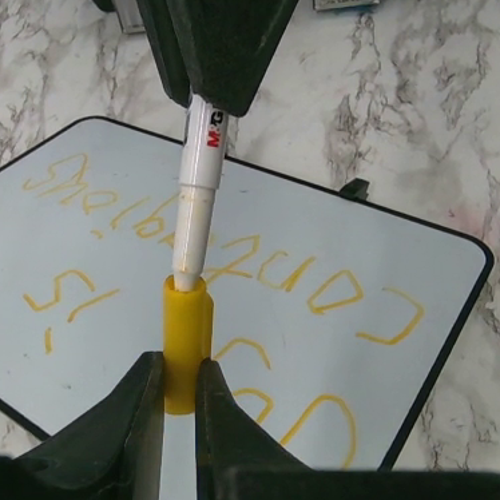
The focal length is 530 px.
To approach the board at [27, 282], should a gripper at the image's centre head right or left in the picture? Left
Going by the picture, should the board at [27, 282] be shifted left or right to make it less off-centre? Right
